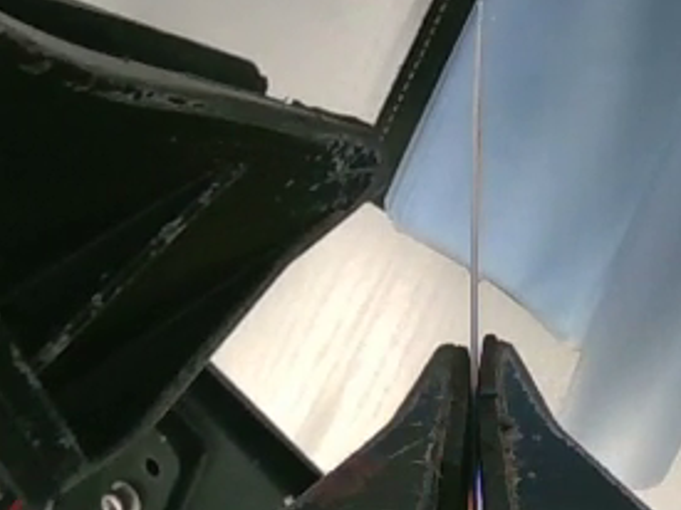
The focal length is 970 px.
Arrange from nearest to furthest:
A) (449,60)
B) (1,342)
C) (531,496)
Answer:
(531,496)
(1,342)
(449,60)

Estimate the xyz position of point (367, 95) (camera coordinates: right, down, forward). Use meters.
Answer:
(0.007, -0.041, 0.248)

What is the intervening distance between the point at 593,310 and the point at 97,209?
113 millimetres

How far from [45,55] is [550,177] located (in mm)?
115

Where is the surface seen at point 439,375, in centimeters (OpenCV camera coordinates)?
(1.3, 1.5, 12.5)

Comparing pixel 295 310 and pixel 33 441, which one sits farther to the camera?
pixel 295 310

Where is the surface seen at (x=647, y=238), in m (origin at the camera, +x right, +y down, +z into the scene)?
(0.065, -0.003, 0.198)

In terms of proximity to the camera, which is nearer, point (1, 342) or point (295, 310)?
point (1, 342)

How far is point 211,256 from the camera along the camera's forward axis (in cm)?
16.9

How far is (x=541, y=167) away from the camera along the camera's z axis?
0.210 meters

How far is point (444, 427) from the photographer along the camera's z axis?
106mm

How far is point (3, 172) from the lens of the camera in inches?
5.41

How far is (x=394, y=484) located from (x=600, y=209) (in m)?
0.127

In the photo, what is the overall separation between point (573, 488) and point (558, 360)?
0.485 ft

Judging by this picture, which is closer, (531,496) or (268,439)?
(531,496)

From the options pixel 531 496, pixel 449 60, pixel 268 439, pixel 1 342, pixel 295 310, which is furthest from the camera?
pixel 268 439

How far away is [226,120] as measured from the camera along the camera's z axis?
15.7cm

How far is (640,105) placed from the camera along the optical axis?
0.192 meters

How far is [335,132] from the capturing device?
0.176 m

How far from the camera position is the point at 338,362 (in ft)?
0.918

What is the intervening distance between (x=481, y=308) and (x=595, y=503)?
0.158 m

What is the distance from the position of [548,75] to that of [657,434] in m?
0.083

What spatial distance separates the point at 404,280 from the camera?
0.256 meters
